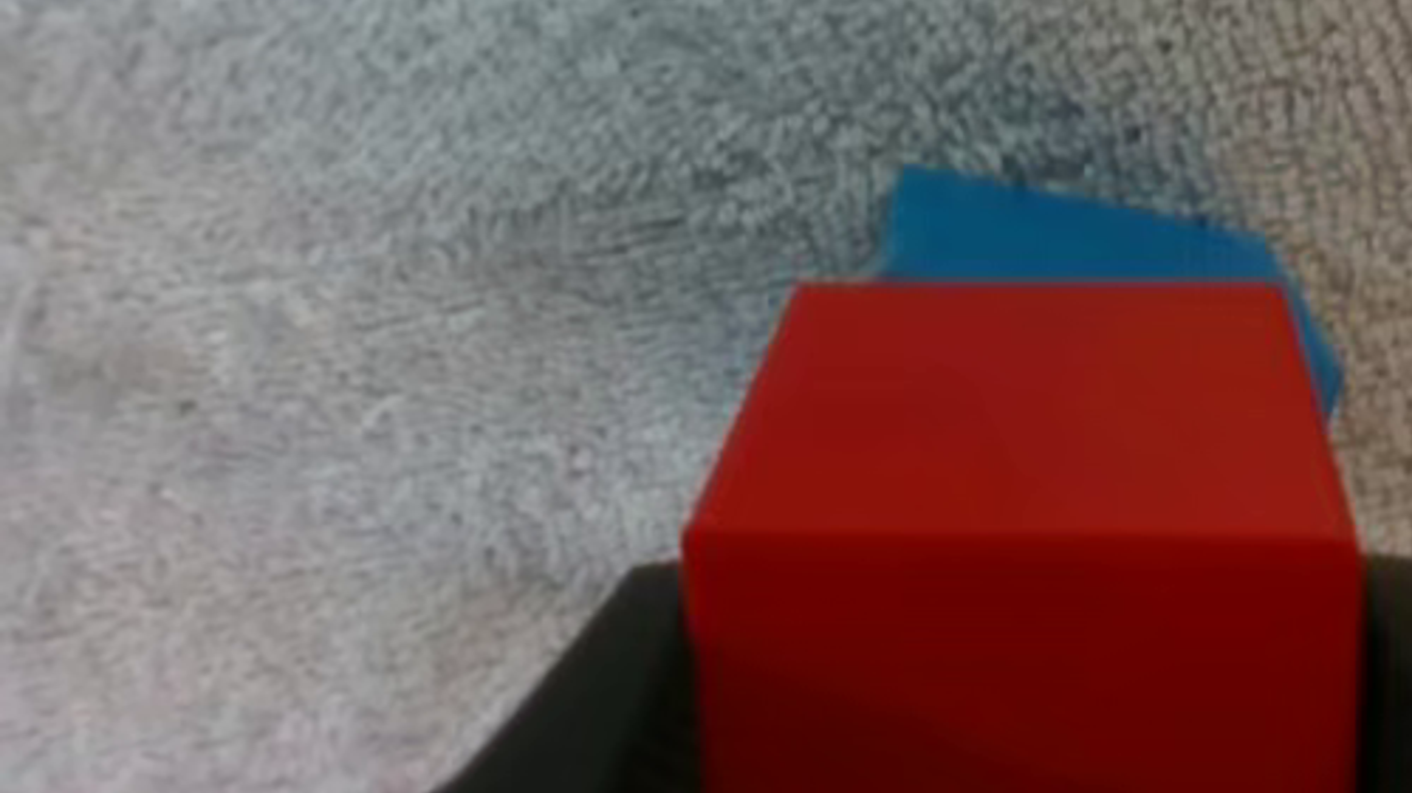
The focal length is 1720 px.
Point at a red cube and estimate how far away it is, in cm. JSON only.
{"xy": [1020, 540], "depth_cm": 9.1}
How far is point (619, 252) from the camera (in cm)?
17.1
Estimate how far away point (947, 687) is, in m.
0.093
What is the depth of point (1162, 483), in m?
0.096
